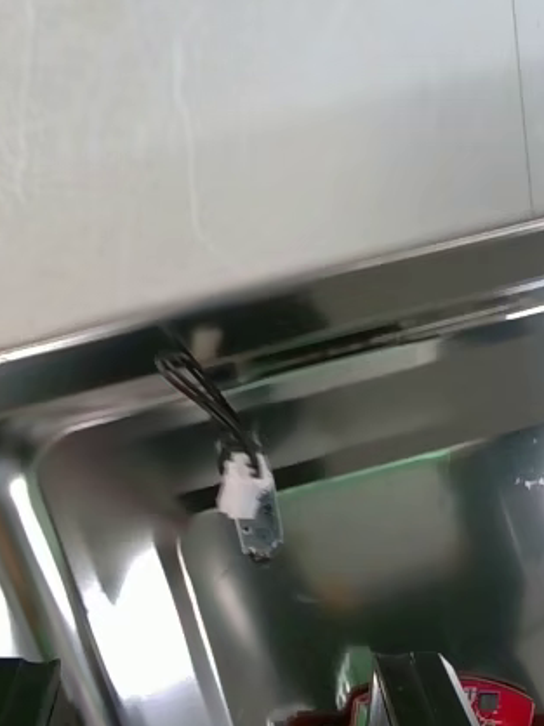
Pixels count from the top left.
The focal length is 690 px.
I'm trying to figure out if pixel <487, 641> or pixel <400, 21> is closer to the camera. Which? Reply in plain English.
The nearer to the camera, of pixel <487, 641> and pixel <400, 21>, is pixel <400, 21>.

